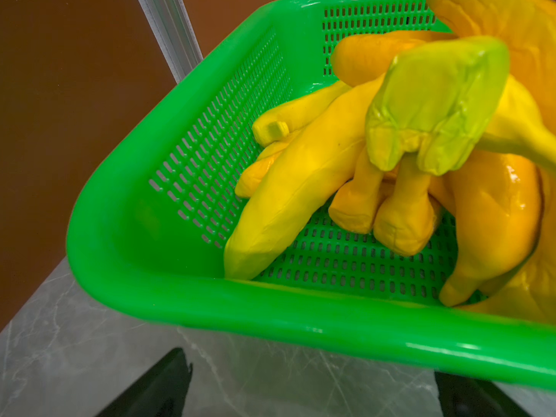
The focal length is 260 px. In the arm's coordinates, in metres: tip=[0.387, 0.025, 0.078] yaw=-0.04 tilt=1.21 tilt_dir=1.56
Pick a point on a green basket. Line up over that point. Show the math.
Green basket: pixel (350, 328)
Where the gripper would land: (313, 360)
Gap right in the image ≈ 0.013 m
Gap up in the image ≈ -0.002 m
Image right, in the arm's axes = (cos(yaw), sin(yaw)) = (cos(-0.04), sin(-0.04)) = (0.999, -0.040)
Image up, in the arm's axes = (-sin(yaw), cos(yaw)) = (0.040, 0.999)
Move = gap right · image right + gap up · image up = 0.013 · (0.999, -0.040) + (-0.002) · (0.040, 0.999) = (0.013, -0.003) m
New position = tip + move = (0.387, 0.025) + (0.013, -0.003) = (0.400, 0.022) m
Length of the move = √(0.013² + (-0.003)²) = 0.013 m
Lined up before the move (within 0.02 m)? 0.013 < 0.02, so yes
